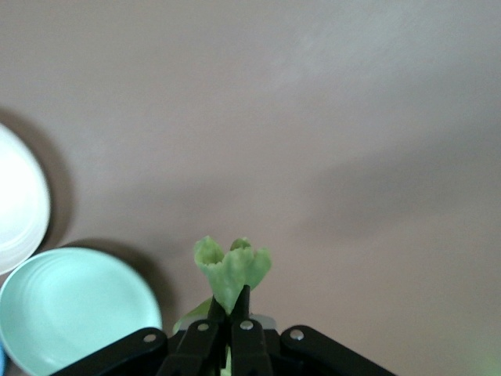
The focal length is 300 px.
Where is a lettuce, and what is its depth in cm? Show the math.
Position in the image: (232, 271)
Opposite edges: (201, 239), (254, 288)
Size in the image = √((254 − 201)² + (288 − 239)²) = 72 px
Real size ≈ 3.9 cm
Depth = focal length × real size / size in the image = 300 × 3.9 / 72 = 16.2 cm
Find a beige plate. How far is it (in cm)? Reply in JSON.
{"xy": [16, 204], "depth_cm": 34.1}
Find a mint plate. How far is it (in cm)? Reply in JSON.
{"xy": [79, 305], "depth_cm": 37.8}
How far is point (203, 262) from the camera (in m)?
0.16
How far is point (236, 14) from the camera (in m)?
0.31
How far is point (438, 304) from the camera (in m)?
0.39
